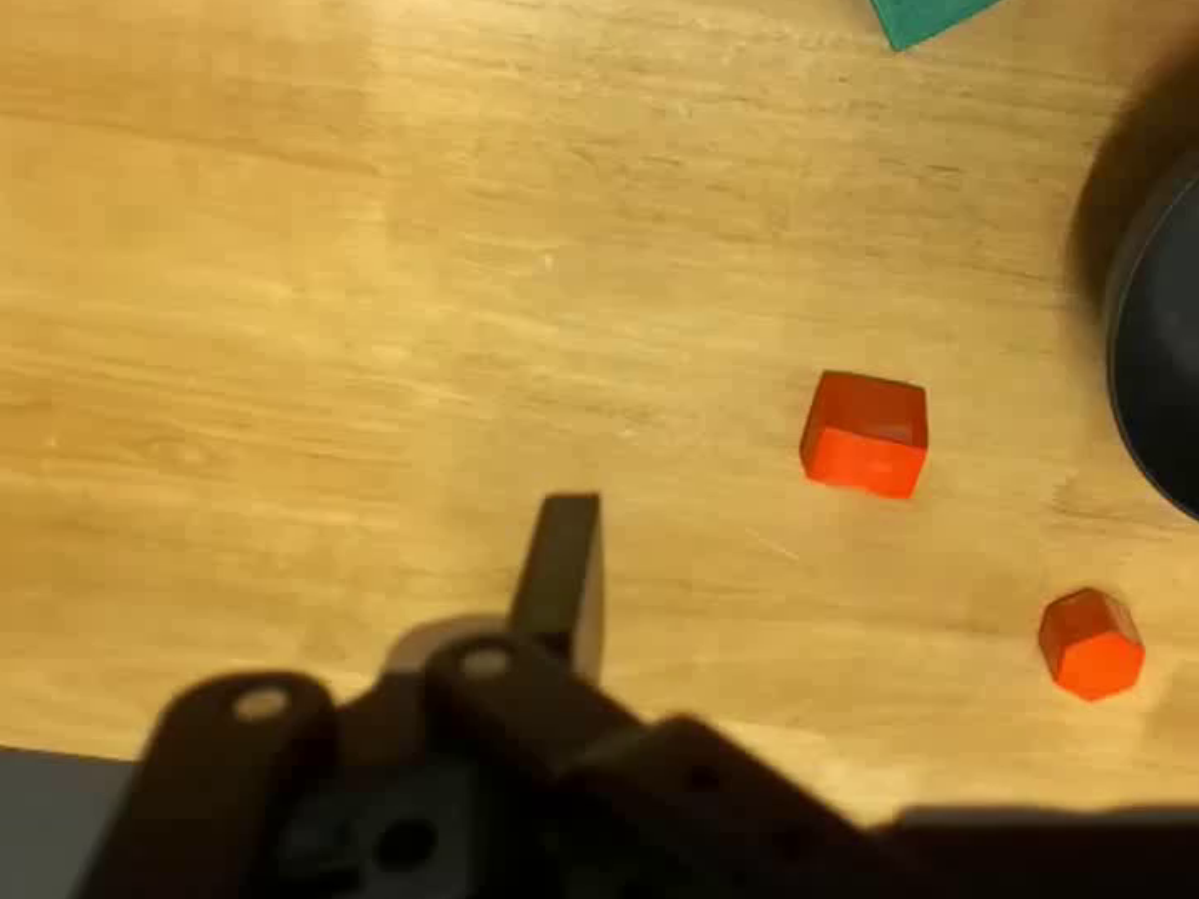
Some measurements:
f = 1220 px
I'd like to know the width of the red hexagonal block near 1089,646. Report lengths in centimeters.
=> About 4 centimeters.
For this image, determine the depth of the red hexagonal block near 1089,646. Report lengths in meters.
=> It's 0.50 meters away.
